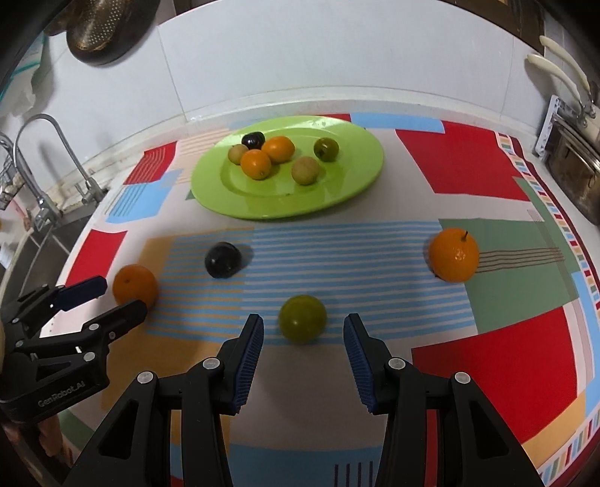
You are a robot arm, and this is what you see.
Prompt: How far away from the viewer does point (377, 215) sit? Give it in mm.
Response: It's 193 millimeters away.

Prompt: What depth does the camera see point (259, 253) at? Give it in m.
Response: Around 0.181 meters.

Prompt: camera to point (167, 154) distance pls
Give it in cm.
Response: Depth: 31.9 centimeters.

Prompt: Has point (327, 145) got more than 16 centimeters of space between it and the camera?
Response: Yep.

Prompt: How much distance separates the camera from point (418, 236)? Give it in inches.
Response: I'd say 6.9 inches.

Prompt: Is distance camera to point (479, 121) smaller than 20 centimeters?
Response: Nope.

